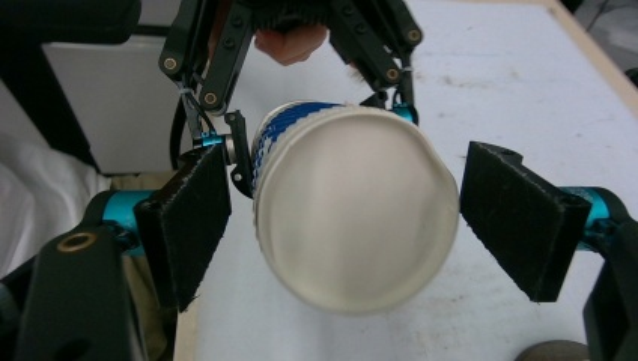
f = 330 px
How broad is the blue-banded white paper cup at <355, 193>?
6.2 centimetres
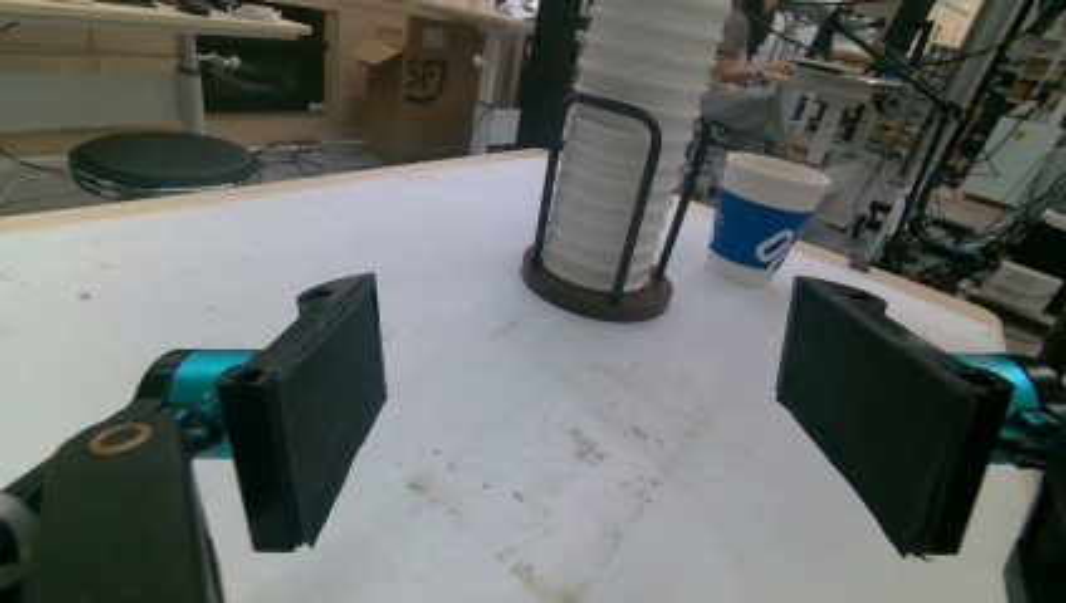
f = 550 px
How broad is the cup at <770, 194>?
6.2 centimetres
